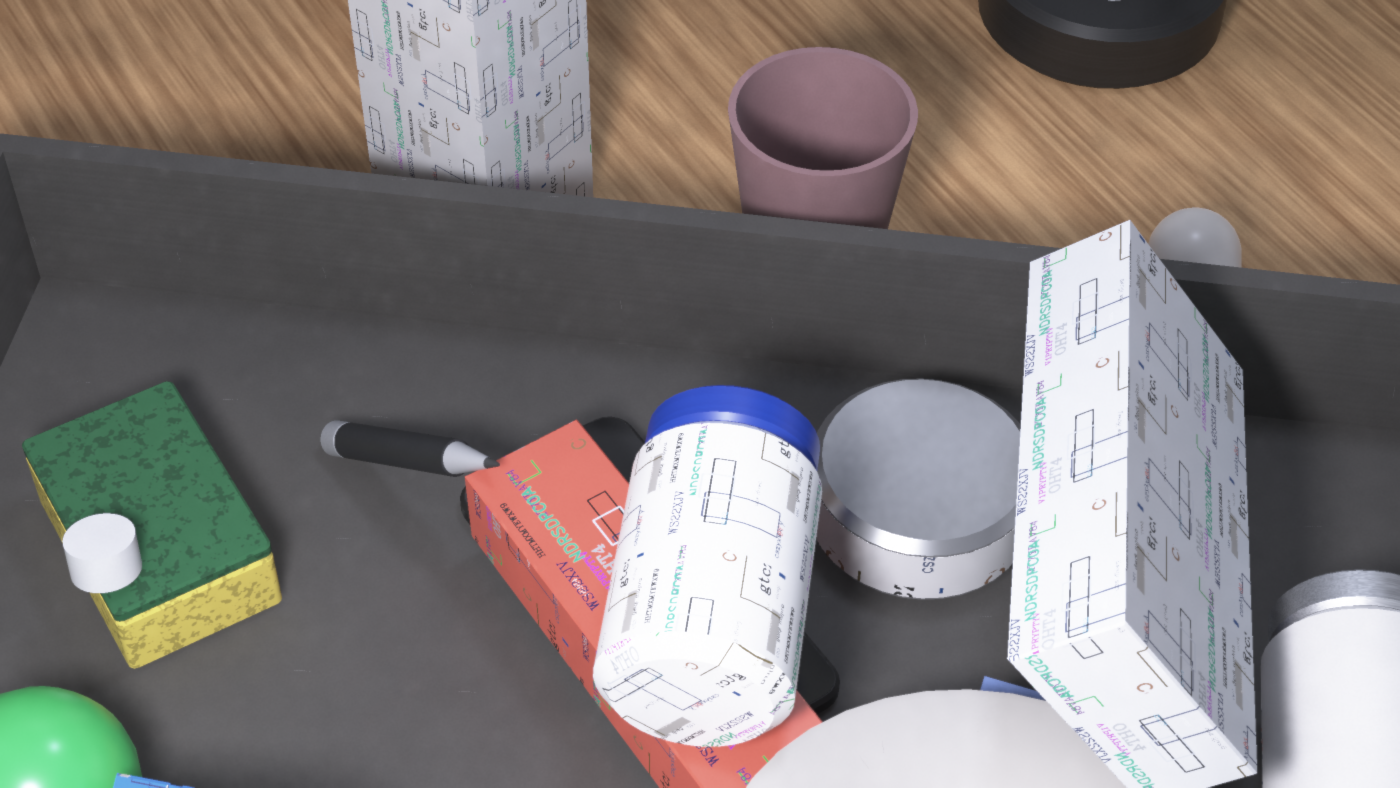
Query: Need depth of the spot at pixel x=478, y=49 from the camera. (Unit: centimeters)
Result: 87.4 centimetres
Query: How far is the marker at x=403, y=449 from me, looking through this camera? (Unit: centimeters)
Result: 86.0 centimetres
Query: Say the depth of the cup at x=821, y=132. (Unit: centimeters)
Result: 95.7 centimetres
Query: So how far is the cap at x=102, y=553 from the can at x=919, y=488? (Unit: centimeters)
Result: 29.2 centimetres
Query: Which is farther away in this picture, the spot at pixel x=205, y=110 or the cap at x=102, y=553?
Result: the spot at pixel x=205, y=110
